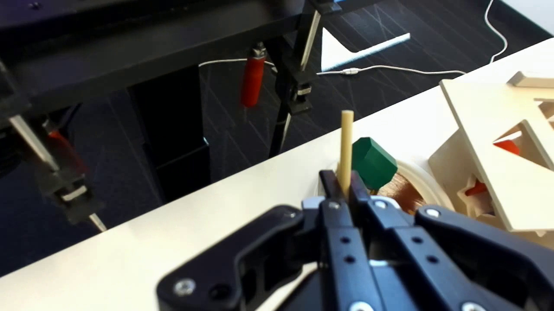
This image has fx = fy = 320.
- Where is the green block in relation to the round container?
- The green block is in the round container.
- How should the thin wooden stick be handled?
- Grip it gently but firmly so it doesn't slip or snap.
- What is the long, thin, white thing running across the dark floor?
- It is a cable.
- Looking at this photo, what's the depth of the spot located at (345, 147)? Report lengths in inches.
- It's about 6.2 in away.
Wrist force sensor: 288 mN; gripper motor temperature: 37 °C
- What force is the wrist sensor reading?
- 288 mN
